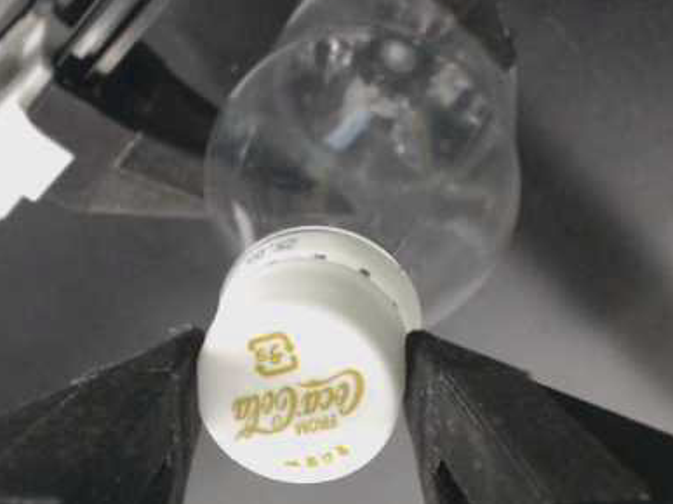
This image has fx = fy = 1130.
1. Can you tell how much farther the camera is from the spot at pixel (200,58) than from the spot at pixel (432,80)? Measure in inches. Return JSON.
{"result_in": 5.1}
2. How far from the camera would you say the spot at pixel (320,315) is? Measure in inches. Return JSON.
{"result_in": 6.1}
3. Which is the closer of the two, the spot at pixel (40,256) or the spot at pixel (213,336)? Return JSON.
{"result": "spot at pixel (213,336)"}
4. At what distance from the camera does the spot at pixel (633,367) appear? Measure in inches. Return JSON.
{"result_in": 14.7}
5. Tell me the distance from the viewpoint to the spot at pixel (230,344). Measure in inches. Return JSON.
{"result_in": 6.1}
